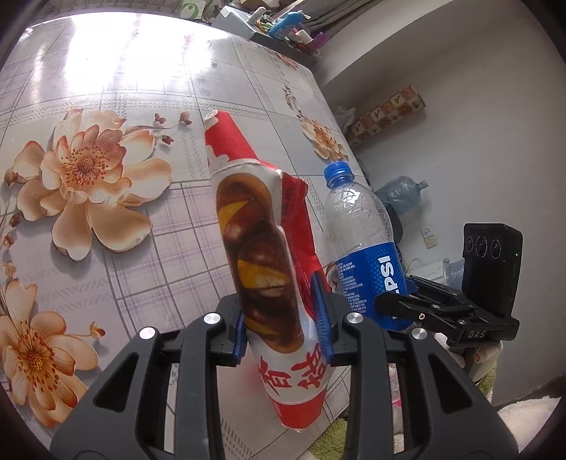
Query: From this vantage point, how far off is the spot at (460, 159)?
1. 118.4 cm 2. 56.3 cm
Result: 1
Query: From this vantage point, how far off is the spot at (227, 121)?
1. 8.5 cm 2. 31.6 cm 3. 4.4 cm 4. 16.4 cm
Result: 1
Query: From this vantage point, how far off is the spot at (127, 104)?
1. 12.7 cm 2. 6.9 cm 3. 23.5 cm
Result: 1
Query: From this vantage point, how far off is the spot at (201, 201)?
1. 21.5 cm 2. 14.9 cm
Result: 2
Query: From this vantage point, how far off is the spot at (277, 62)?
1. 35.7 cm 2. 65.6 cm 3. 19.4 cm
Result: 1
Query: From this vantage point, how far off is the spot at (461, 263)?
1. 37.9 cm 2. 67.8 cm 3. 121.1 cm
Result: 3
